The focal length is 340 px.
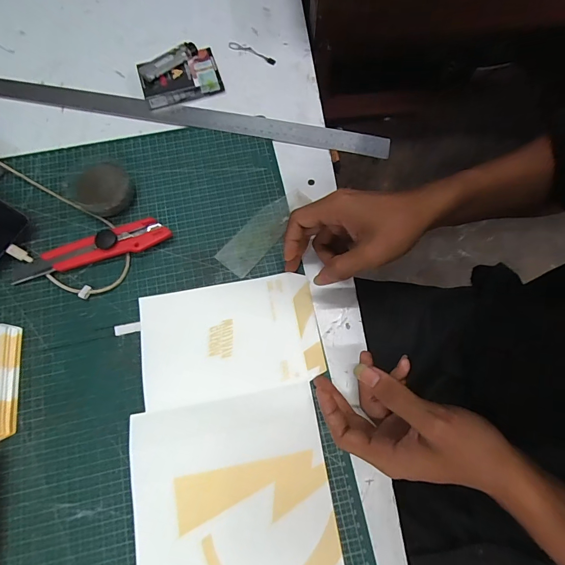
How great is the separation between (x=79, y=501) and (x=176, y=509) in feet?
0.300

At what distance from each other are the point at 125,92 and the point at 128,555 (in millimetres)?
520

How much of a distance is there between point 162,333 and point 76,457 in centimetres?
13.4

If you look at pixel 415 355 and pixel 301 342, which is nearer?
pixel 301 342

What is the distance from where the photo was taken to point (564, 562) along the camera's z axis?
0.762 ft

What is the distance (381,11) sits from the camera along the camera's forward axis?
17.58 inches

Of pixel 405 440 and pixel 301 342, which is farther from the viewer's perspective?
pixel 301 342

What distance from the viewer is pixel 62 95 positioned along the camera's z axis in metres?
0.452

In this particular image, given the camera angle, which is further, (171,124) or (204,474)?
(171,124)

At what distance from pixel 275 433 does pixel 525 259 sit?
43.73 inches

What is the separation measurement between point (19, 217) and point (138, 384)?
8.71 inches

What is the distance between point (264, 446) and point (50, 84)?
1.727ft

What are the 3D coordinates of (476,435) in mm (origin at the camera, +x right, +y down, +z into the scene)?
(127, 100, 225)

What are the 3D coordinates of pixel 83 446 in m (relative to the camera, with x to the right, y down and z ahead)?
(-0.186, 0.154, 0.321)

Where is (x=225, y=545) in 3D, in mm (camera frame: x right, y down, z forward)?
(-49, 224, 293)

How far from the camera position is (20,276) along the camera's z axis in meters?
0.369

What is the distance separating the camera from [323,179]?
413mm

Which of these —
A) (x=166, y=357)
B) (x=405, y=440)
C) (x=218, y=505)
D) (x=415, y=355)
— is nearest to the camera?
(x=405, y=440)

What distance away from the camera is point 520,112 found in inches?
44.66

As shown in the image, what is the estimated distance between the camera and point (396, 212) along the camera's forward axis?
29.3 centimetres

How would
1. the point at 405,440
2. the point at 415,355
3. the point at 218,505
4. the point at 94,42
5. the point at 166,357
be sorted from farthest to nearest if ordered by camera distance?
the point at 94,42 > the point at 415,355 > the point at 166,357 > the point at 218,505 > the point at 405,440

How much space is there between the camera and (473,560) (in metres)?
0.357

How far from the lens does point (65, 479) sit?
0.314 meters
